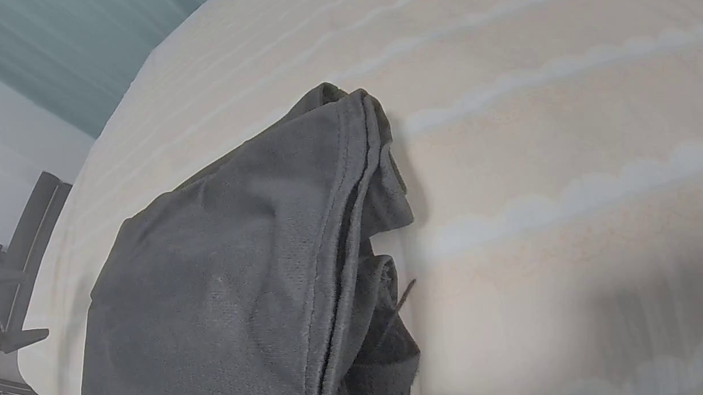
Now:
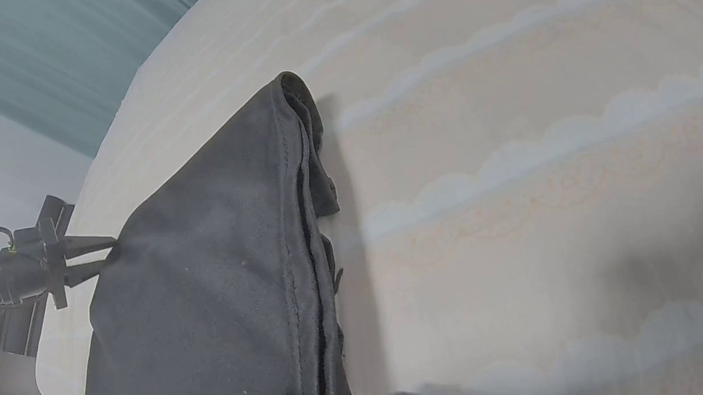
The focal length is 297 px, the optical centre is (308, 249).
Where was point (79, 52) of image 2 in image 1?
[92, 29]
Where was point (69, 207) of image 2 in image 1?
[65, 186]
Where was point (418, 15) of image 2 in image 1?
[487, 33]
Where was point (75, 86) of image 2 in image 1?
[84, 64]
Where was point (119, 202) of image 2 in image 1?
[127, 185]
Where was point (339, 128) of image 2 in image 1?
[406, 134]
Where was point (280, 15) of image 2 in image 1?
[326, 11]
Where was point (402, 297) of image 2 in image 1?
[485, 314]
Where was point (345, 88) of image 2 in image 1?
[411, 94]
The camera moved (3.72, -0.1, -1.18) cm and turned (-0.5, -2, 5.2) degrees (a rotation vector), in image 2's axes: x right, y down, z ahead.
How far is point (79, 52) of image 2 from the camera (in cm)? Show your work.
In image 1: (92, 29)
Lens distortion: too large to triangulate
Depth ≈ 128.2 cm
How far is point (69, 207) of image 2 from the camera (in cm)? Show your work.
In image 1: (65, 186)
Lens distortion: too large to triangulate
Depth ≈ 191.0 cm
